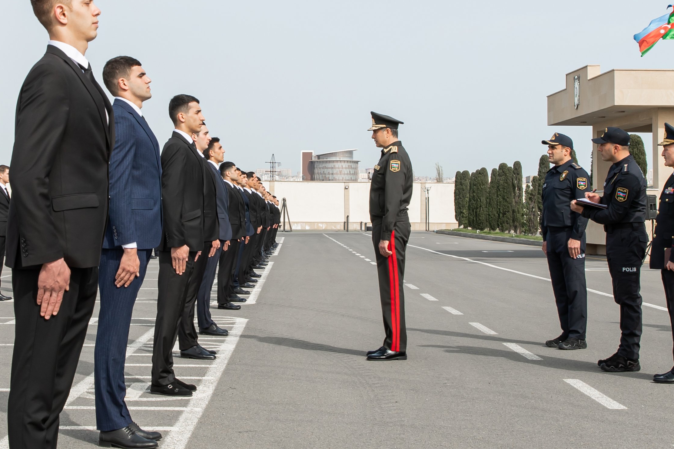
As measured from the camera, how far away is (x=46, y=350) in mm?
4469

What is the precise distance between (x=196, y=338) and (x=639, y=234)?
4121mm

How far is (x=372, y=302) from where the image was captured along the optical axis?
1814 centimetres

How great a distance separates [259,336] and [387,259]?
2.66 metres

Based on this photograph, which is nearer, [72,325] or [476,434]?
[72,325]

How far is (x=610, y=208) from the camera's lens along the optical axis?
10.4 metres

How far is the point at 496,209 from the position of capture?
244 feet

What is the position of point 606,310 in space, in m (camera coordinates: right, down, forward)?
(3.72, 1.17, 16.92)

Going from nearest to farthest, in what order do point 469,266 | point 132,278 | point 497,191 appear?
point 132,278, point 469,266, point 497,191

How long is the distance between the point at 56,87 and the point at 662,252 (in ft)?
22.8

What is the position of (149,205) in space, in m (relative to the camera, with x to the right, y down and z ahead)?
(-1.07, -0.11, 6.68)

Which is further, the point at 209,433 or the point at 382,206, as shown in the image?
the point at 382,206

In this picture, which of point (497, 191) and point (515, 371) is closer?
point (515, 371)

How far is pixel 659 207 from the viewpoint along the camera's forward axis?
34.4 feet

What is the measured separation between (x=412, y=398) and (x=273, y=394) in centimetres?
98

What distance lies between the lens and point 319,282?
2364 centimetres

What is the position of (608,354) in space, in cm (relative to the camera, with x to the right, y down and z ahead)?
(260, 124, 1177)

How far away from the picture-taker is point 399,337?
10.7m

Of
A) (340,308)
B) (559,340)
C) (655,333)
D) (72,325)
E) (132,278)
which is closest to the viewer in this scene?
(72,325)

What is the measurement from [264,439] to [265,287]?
15.0m

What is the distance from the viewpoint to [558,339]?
1187 cm

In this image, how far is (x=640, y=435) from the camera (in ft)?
23.7

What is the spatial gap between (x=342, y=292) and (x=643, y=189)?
10863 millimetres
